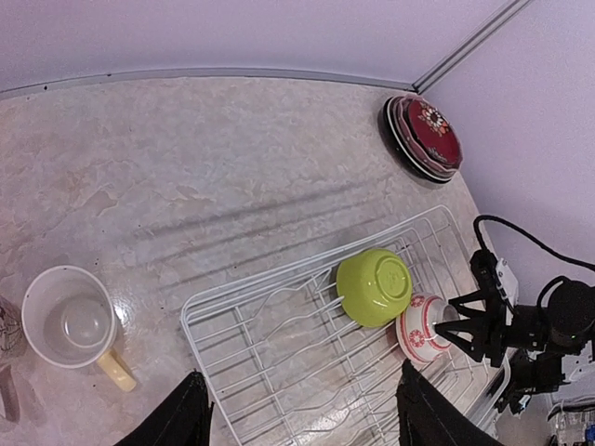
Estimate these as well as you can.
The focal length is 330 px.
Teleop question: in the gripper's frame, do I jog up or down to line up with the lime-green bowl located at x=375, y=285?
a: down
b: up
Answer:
a: down
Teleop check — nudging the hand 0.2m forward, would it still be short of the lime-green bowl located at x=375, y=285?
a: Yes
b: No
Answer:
a: Yes
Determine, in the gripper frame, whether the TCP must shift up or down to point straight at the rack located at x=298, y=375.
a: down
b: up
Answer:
a: down
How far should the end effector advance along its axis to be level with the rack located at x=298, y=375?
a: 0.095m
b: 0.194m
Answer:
b: 0.194m
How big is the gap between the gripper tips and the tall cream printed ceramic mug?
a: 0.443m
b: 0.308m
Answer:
b: 0.308m
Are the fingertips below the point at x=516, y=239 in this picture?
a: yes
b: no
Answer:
a: yes
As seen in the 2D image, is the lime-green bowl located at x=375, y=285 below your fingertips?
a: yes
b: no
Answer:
b: no
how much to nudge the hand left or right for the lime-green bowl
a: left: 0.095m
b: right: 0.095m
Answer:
b: right: 0.095m
